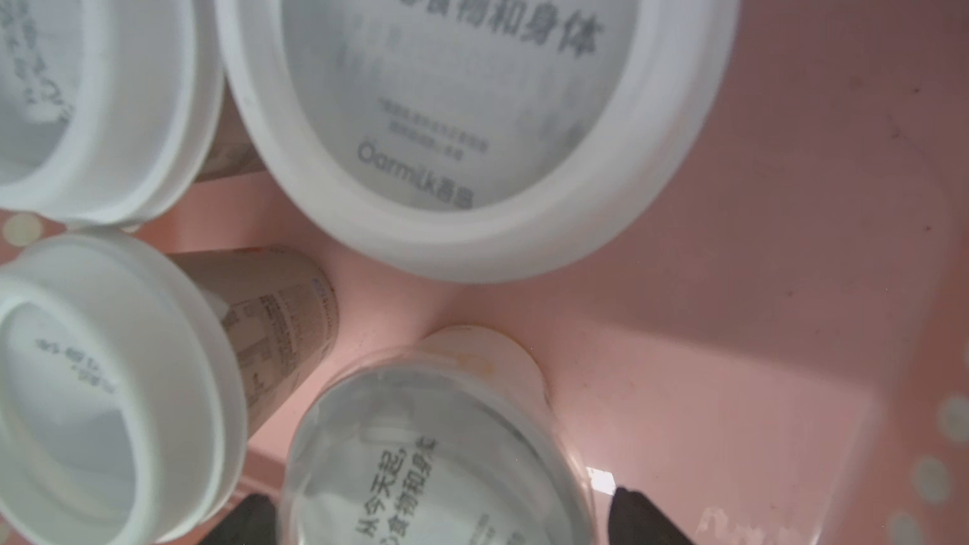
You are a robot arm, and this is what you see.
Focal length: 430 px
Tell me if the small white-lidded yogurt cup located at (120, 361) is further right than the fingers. No
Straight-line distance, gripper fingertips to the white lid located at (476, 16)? Around 89 mm to the white lid located at (476, 16).
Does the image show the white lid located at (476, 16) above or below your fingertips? The white lid located at (476, 16) appears above the fingertips in the image.
